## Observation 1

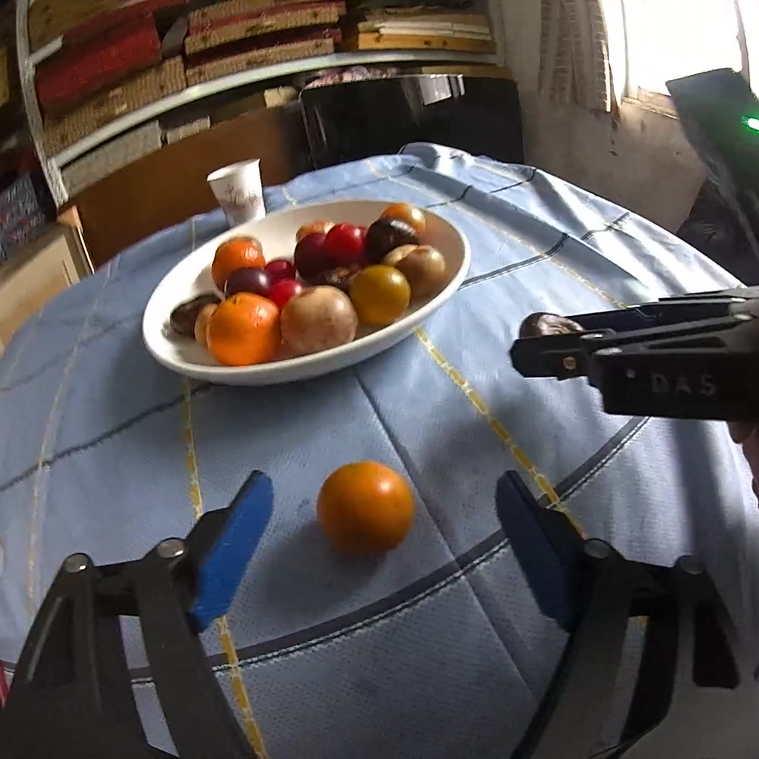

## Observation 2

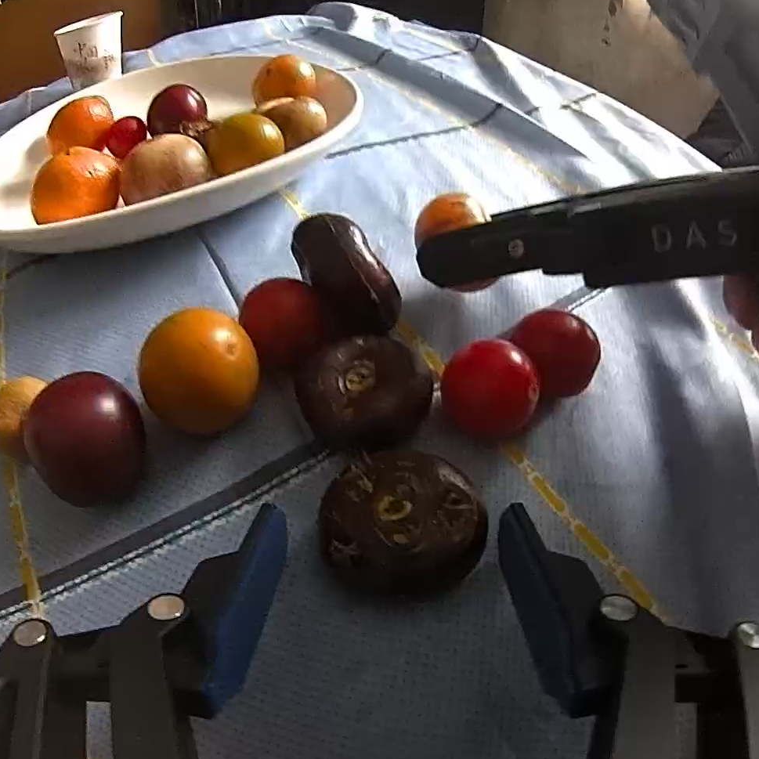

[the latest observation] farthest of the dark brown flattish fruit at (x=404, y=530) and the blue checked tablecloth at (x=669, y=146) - the blue checked tablecloth
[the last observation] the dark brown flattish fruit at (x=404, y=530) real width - 4 cm
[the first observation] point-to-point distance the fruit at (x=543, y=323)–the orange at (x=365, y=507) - 12 cm
